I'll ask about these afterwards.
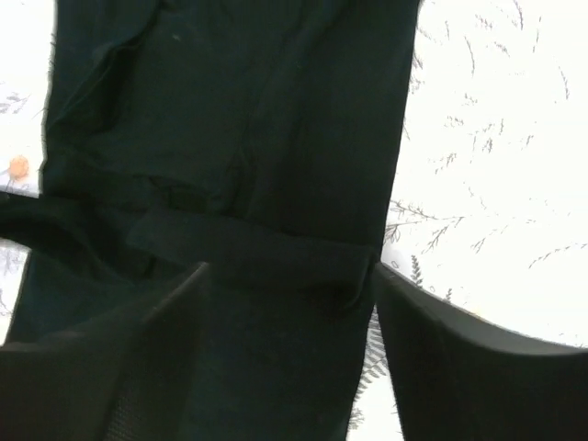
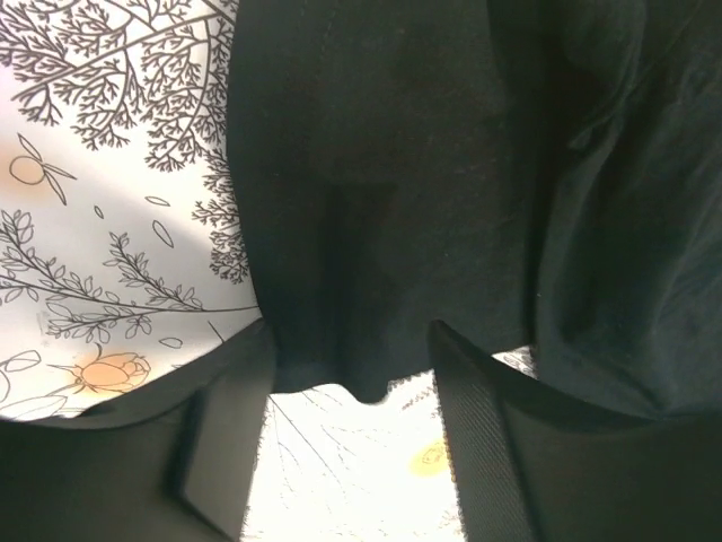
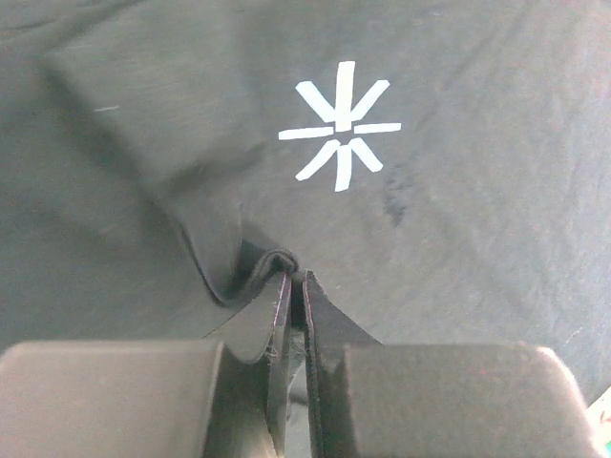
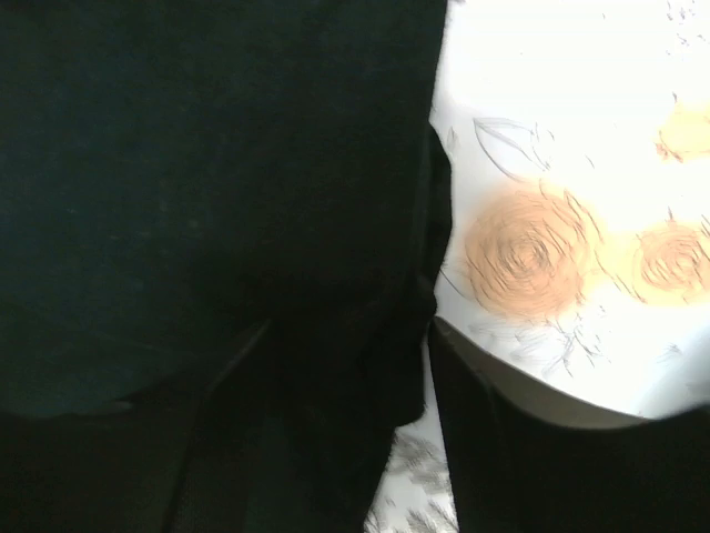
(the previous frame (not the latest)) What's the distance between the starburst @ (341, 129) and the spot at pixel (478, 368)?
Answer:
~14.1 cm.
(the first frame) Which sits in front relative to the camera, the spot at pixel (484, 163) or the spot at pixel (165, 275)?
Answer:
The spot at pixel (484, 163).
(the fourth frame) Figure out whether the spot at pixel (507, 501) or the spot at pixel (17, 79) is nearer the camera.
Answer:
The spot at pixel (507, 501).
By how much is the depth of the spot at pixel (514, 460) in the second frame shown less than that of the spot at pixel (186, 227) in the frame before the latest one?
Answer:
8.6 cm.
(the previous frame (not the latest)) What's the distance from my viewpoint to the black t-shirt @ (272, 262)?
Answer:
~17.2 cm.
